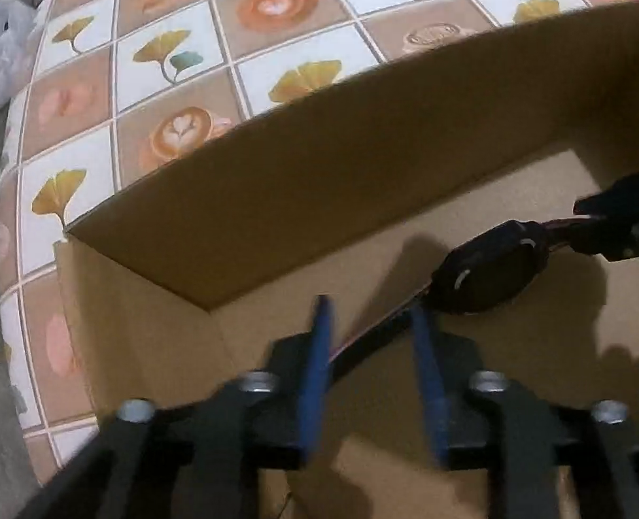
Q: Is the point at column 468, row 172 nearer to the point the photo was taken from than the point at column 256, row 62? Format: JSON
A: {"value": true}
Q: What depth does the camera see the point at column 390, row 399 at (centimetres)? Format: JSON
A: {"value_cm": 18.4}
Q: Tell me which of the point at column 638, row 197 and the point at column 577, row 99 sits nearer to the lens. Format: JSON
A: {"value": "point at column 638, row 197"}
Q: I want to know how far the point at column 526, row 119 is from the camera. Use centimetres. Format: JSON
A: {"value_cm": 17.1}
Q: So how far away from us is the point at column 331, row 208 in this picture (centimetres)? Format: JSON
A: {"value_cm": 16.9}
